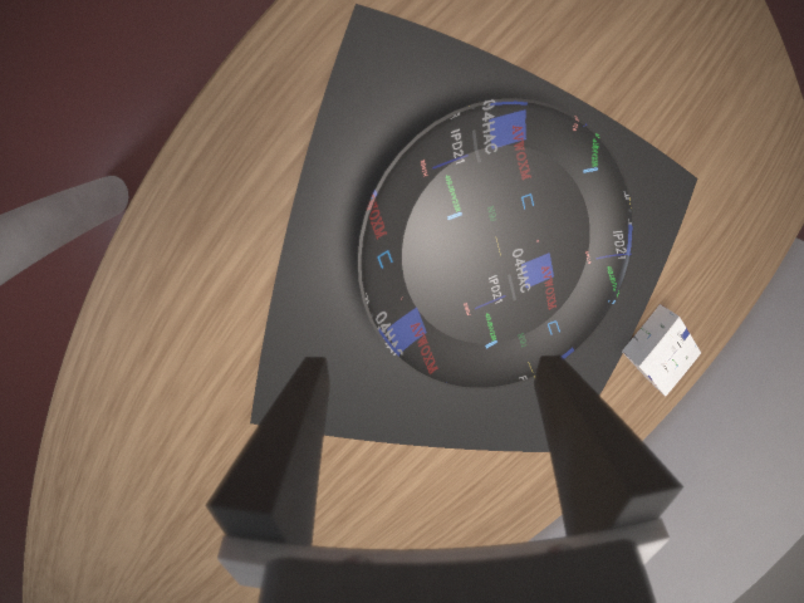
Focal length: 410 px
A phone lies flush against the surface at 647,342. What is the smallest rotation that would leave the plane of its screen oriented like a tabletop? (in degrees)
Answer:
90
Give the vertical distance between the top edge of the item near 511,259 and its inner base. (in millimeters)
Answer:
17
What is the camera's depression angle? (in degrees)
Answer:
63
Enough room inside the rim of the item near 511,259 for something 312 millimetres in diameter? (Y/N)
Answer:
N
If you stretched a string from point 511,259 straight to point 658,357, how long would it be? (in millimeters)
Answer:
180
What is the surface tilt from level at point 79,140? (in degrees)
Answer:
0
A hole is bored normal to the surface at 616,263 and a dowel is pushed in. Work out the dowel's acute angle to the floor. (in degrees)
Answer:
55
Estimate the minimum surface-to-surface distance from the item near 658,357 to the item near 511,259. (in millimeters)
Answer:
68
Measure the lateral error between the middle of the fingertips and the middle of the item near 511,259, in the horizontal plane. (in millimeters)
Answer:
94
